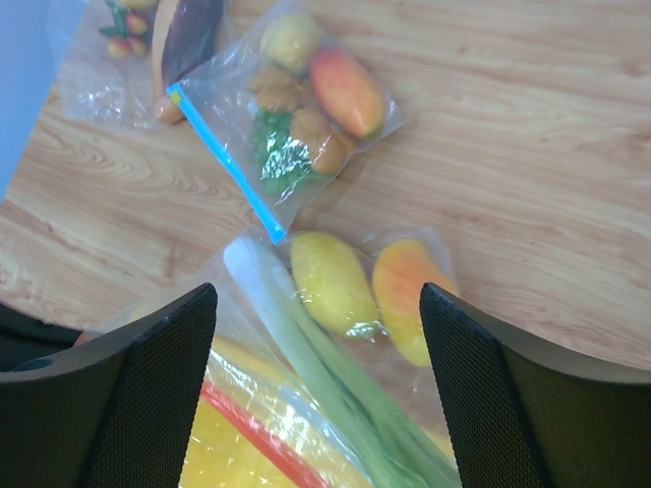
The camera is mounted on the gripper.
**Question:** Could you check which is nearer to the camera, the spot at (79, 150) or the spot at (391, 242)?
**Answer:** From the camera's viewpoint, the closer of the spot at (79, 150) and the spot at (391, 242) is the spot at (391, 242).

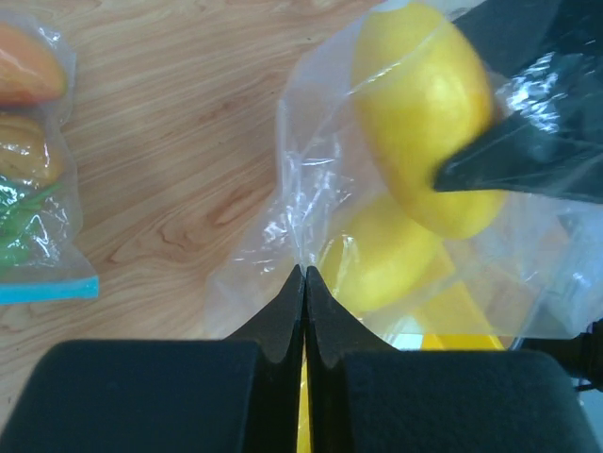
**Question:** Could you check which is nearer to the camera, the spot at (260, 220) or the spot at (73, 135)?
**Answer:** From the camera's viewpoint, the closer of the spot at (260, 220) and the spot at (73, 135) is the spot at (73, 135).

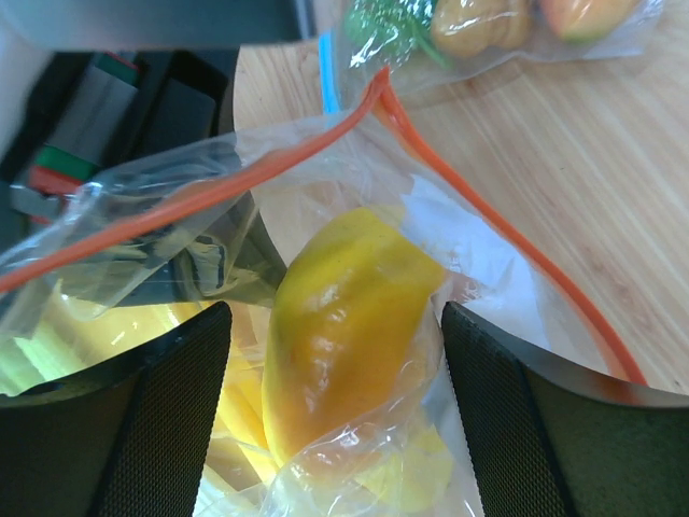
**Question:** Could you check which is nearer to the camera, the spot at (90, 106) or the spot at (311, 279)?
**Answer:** From the camera's viewpoint, the closer of the spot at (90, 106) and the spot at (311, 279) is the spot at (90, 106).

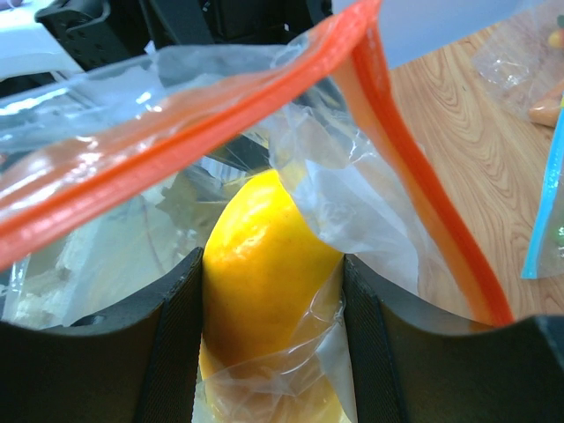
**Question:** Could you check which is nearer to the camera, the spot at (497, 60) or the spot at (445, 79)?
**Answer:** From the camera's viewpoint, the closer of the spot at (497, 60) and the spot at (445, 79) is the spot at (497, 60).

